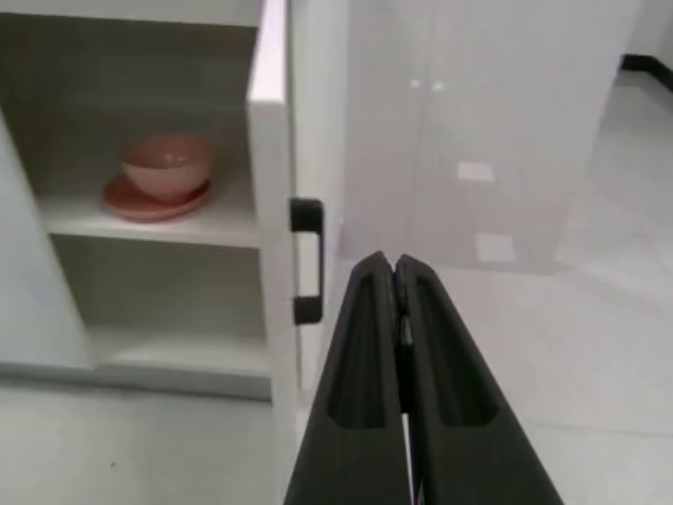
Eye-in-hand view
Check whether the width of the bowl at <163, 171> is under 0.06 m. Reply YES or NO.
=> NO
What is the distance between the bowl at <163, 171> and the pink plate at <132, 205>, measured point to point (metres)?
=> roughly 0.081 m
